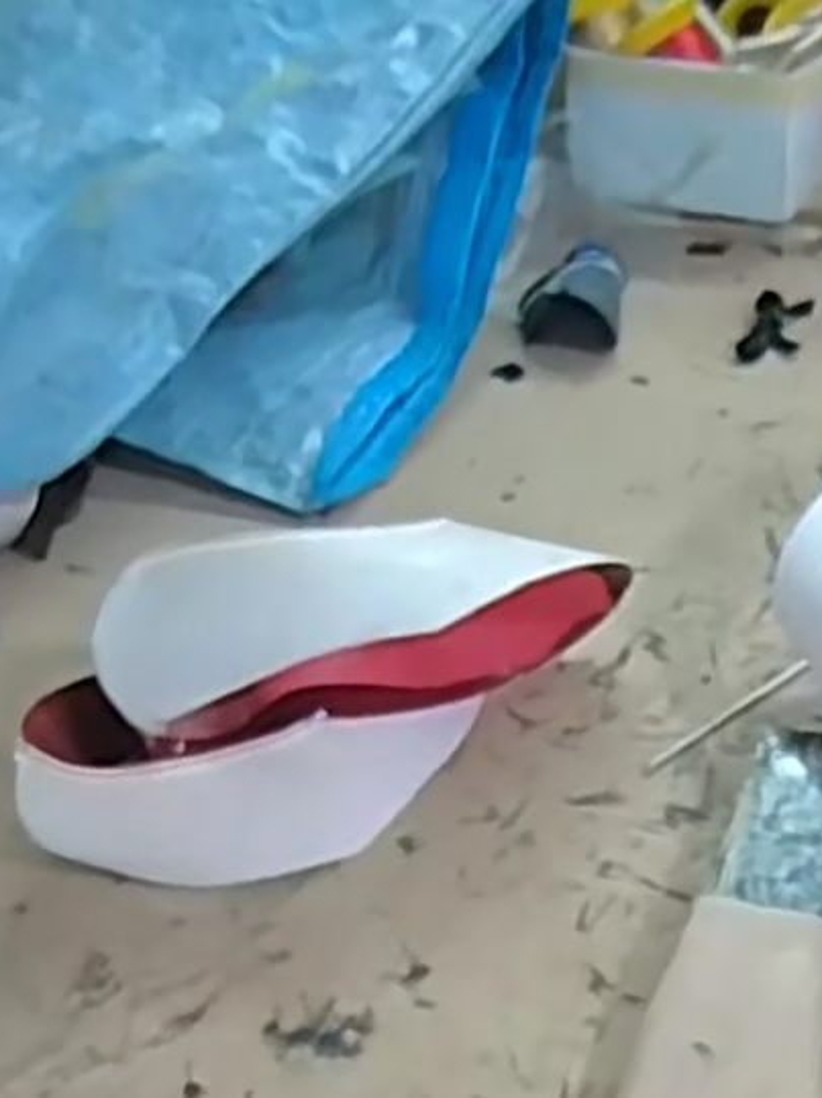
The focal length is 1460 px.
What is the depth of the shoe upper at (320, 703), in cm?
57.4
